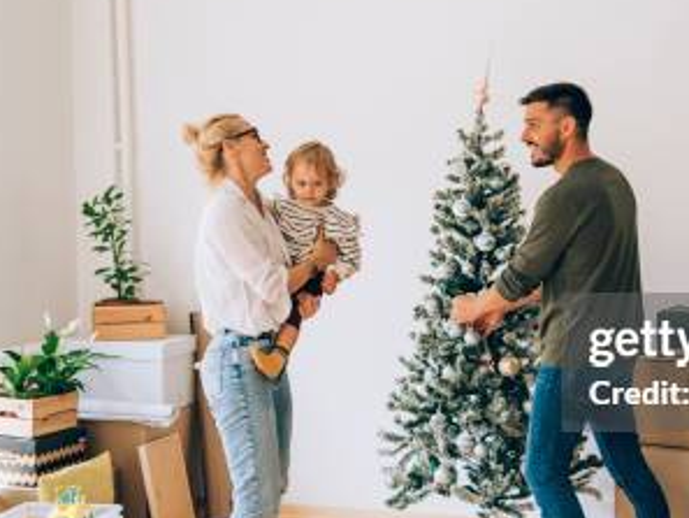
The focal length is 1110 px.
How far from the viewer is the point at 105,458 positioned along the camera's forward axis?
4.33 m

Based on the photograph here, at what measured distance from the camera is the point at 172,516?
14.9 feet

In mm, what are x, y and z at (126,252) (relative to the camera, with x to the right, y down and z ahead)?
(-971, -31, 5052)

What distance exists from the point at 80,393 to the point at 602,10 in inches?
102

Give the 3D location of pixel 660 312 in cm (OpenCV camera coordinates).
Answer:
(114, 19, 392)

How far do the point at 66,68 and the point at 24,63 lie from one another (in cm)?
27

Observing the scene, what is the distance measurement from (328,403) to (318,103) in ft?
4.18

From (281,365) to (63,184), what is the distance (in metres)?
2.20

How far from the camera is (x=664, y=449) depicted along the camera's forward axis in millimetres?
3649

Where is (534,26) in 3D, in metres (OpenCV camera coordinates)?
(0.75, -0.92, 4.34)

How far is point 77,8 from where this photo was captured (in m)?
5.11

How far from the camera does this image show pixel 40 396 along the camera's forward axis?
4260 millimetres

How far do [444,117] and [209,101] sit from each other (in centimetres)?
109

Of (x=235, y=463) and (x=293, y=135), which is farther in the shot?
(x=293, y=135)

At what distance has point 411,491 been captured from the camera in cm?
394

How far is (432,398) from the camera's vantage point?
3828 mm

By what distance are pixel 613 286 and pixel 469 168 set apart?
0.66m

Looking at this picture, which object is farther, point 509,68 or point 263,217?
point 509,68

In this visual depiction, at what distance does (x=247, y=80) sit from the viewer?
15.9ft

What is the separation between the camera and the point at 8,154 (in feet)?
15.7
